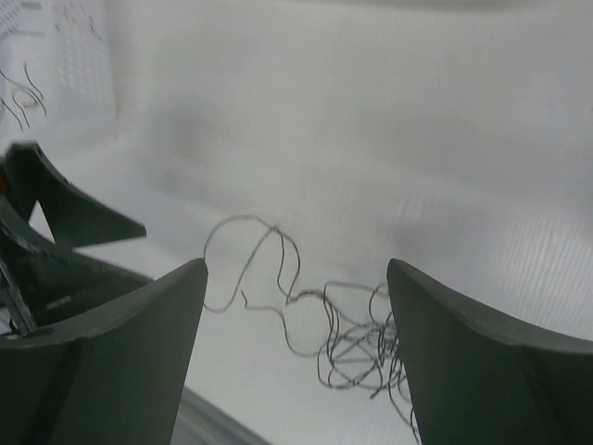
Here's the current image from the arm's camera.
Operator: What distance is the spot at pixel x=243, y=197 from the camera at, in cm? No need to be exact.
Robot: 40 centimetres.
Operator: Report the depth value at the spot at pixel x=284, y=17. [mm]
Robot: 374 millimetres.
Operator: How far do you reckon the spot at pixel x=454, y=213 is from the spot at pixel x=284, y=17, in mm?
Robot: 263 millimetres.
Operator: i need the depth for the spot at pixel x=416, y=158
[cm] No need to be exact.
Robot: 32 centimetres.
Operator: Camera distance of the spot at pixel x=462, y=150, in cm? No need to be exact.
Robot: 30 centimetres.
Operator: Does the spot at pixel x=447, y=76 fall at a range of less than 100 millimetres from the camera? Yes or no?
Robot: No.
